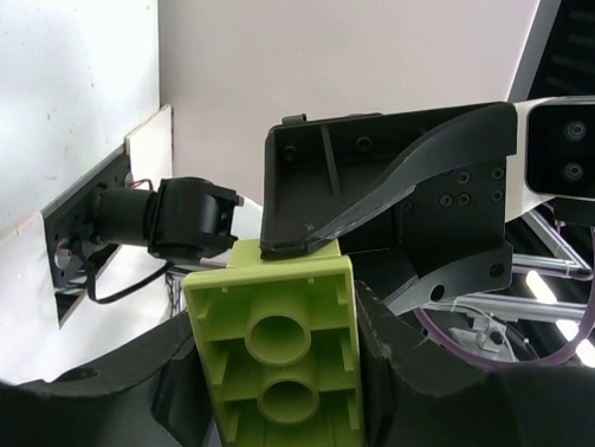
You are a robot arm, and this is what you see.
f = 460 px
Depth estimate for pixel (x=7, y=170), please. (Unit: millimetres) Roughly 351 millimetres.
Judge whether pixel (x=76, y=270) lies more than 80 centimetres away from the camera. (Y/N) N
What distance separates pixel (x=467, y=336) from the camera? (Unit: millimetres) That's 835 millimetres.
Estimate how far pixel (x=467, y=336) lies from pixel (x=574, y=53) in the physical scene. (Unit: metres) Best guess: 3.266 metres.
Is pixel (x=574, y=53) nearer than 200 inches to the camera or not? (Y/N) Y
